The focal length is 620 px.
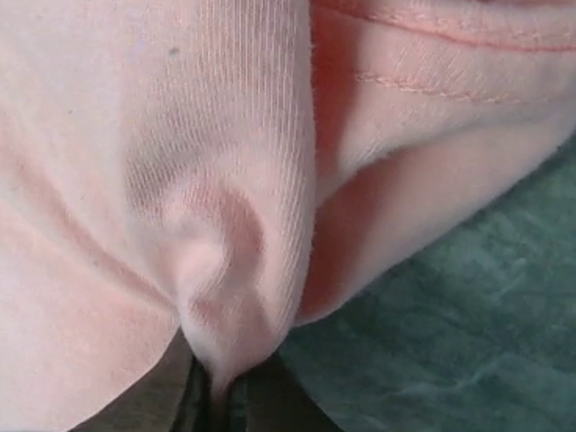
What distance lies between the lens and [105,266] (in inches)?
5.80

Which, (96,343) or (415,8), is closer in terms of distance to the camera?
(415,8)

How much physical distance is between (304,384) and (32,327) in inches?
3.34

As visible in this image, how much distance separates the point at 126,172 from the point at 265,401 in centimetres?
4.3

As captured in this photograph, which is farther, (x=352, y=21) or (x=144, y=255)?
(x=144, y=255)

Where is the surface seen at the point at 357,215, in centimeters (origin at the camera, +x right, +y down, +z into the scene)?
(1.2, 0.0, 10.5)

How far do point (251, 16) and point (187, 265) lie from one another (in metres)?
0.043

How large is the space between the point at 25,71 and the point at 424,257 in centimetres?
8.9

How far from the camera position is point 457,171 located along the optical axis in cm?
9.7

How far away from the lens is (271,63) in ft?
0.278

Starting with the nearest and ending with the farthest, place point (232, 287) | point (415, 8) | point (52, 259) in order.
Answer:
point (415, 8)
point (232, 287)
point (52, 259)

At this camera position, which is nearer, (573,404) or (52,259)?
(573,404)

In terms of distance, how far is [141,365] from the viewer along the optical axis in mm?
154

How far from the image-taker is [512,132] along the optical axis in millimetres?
90

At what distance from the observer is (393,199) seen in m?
0.102

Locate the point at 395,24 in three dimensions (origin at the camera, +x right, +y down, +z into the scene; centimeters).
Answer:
(1.4, -2.5, 8.2)

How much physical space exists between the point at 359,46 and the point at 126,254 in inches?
3.07

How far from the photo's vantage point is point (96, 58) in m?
0.102

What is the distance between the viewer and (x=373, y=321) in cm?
13.1

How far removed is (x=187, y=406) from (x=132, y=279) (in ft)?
0.206

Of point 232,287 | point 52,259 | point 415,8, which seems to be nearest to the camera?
point 415,8

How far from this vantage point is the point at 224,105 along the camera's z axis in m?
0.088

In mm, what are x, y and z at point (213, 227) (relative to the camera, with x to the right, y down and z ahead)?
(-12, 2, 97)
